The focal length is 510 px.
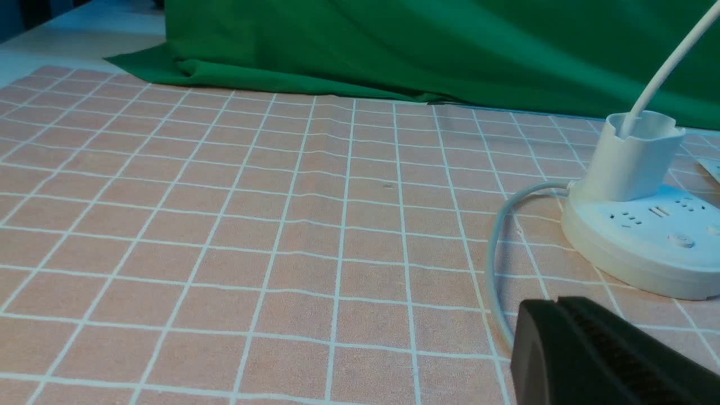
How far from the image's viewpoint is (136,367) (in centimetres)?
28.0

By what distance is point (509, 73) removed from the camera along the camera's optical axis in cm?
64.0

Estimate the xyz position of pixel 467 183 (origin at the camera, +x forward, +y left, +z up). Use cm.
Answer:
(48.3, -10.0, 2.4)

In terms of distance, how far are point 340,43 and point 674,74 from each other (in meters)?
0.421

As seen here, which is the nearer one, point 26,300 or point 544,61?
point 26,300

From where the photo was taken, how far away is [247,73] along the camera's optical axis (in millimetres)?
631

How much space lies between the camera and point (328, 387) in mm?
279

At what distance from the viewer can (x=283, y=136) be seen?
1.752ft

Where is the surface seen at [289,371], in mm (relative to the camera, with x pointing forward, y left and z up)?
(286, 41, -91)

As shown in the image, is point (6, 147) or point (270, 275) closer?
point (270, 275)

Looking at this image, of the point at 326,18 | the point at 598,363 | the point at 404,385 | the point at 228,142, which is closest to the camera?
the point at 598,363

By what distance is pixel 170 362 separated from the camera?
284 millimetres

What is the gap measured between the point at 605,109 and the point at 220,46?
0.495 meters

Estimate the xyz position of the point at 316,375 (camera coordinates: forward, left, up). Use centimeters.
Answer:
(28.5, 2.5, -9.3)

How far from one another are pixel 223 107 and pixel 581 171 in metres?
0.398

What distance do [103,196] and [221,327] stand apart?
183mm

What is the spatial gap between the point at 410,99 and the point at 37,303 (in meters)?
0.474

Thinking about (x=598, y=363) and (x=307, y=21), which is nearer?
(x=598, y=363)

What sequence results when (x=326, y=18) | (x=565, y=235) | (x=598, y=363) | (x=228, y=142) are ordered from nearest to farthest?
(x=598, y=363) → (x=565, y=235) → (x=228, y=142) → (x=326, y=18)

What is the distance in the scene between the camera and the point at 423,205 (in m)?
0.444

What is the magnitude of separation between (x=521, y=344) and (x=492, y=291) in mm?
237

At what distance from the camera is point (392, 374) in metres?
0.290

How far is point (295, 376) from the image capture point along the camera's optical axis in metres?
0.284
